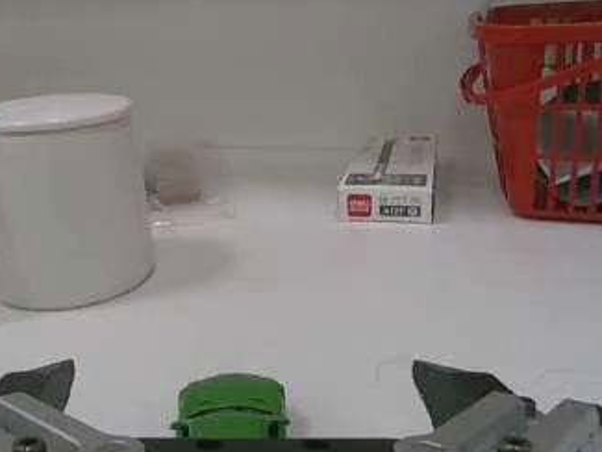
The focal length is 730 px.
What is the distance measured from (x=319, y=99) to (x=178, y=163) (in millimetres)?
147

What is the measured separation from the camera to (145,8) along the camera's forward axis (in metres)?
0.647

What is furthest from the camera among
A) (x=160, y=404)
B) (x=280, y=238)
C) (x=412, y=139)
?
(x=412, y=139)

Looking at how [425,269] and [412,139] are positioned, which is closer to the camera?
[425,269]

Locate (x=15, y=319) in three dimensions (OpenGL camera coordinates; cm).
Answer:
(-14.2, -4.7, -34.7)

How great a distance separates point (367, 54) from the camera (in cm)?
61.0

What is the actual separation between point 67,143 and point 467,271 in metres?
0.215

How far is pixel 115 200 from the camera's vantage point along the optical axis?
0.359m

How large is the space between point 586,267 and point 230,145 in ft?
1.190

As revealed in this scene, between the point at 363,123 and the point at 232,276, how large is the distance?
279 millimetres

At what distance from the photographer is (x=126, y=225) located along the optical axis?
36.8cm

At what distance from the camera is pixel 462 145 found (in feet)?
1.991

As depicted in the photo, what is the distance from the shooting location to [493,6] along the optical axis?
1.880 feet

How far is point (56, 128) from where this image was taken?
32.9 centimetres

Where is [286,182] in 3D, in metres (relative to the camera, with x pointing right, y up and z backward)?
(-0.013, 0.034, -0.558)

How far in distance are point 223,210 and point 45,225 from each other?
0.166m

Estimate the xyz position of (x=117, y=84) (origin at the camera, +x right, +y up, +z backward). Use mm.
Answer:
(-177, 137, -680)

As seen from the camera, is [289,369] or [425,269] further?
[425,269]

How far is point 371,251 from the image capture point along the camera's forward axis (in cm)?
42.2

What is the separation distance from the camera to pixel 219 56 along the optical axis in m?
0.644

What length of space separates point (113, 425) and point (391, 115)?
0.420 metres

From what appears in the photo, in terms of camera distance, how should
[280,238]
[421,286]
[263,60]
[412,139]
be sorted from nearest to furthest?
[421,286]
[280,238]
[412,139]
[263,60]

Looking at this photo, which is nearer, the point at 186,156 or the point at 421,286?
the point at 421,286
